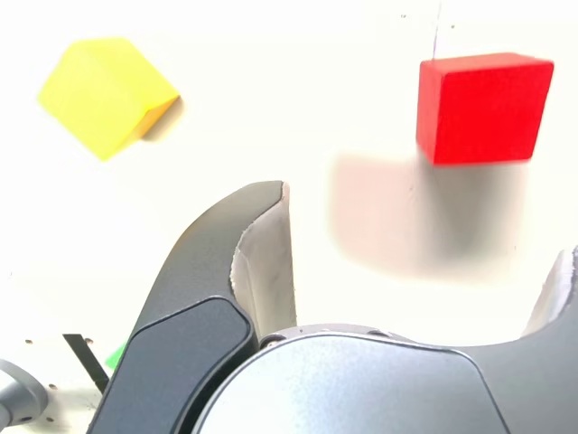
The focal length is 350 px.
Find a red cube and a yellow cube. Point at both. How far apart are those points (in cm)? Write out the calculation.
Red cube: pixel (480, 106), depth ~ 14.0 cm
Yellow cube: pixel (105, 92), depth ~ 15.5 cm
Offset across the image ~ 15.9 cm
Depth offset = 15.5 - 14.0 = 1.5 cm
Distance = sqrt(offset across the image**2 + depth offset**2) = sqrt(15.9**2 + 1.5**2) = 16.0 cm
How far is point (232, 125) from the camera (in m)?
0.198
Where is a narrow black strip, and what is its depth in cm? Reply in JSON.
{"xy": [77, 343], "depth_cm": 31.7}
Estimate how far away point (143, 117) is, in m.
0.163
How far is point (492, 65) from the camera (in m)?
0.135
